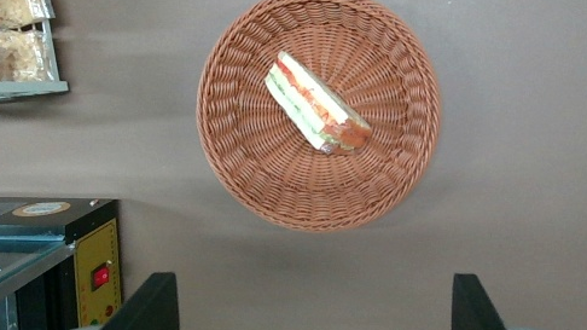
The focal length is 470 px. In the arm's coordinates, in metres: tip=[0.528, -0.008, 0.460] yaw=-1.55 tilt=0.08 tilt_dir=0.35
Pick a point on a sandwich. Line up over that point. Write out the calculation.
Sandwich: at (317, 106)
Spot straight below the gripper: (349, 147)
Gap right in the image ≈ -0.034 m
Gap up in the image ≈ 0.048 m
Image right, in the arm's axes = (cos(yaw), sin(yaw)) = (cos(-1.55), sin(-1.55)) = (0.021, -1.000)
Image up, in the arm's axes = (-sin(yaw), cos(yaw)) = (1.000, 0.021)
Move = gap right × image right + gap up × image up = -0.034 × (0.021, -1.000) + 0.048 × (1.000, 0.021) = (0.047, 0.035) m
New position = tip + move = (0.528, -0.008) + (0.047, 0.035) = (0.575, 0.027) m
Length of the move = √(0.047² + 0.035²) = 0.059 m
Lined up before the move (within 0.02 m)? 0.059 ≥ 0.02, so no
